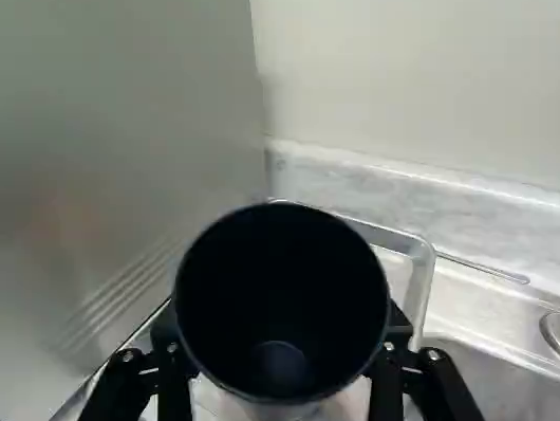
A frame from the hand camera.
Please report the distance between the lens and the tray at 426,270.
About 28.4 centimetres from the camera.
How far would I have to move to get from the spot at pixel 373,37 to the tray at 426,270 in a straight line?
Estimated: 25.9 centimetres.
Find the difference in distance from the camera, the spot at pixel 273,112 versus the spot at pixel 223,39.
Around 14.8 centimetres, I think.
Now find how far the spot at pixel 202,415 is from the spot at pixel 501,332.
Roughly 29.8 centimetres.
What's the camera depth reading for the spot at pixel 501,332?
24.4 centimetres, roughly.
Which is further into the scene, the spot at pixel 373,37 or the spot at pixel 26,84?
The spot at pixel 373,37 is farther.
What's the z-distance of the spot at pixel 109,50 from the camera?
That's 16.4 centimetres.
Determine whether the spot at pixel 202,415 is positioned at a distance of less than 40 centimetres from the camera. Reply YES or NO.
YES
